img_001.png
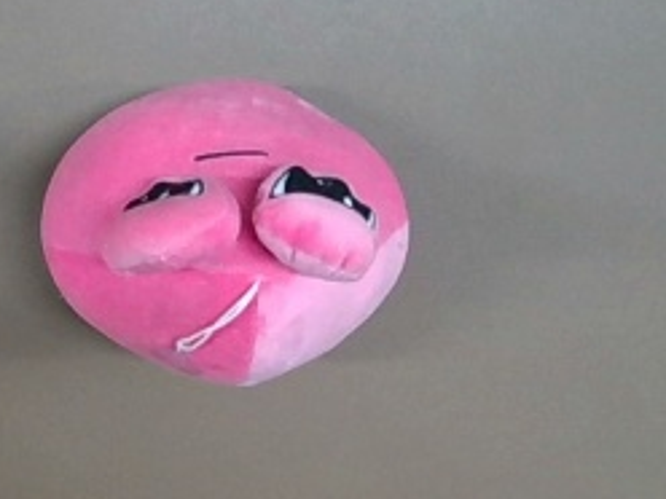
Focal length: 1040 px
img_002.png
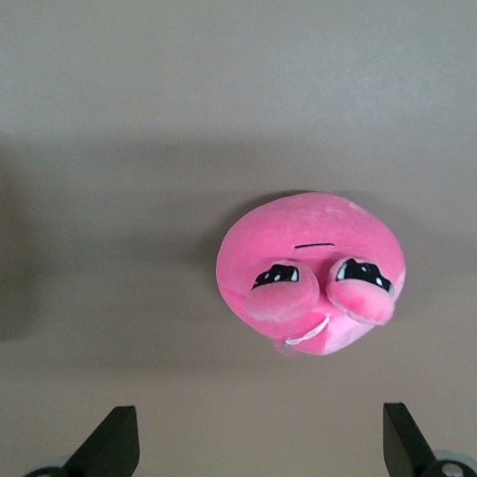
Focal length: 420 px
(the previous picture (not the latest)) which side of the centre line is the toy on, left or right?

left

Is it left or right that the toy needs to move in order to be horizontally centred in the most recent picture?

left

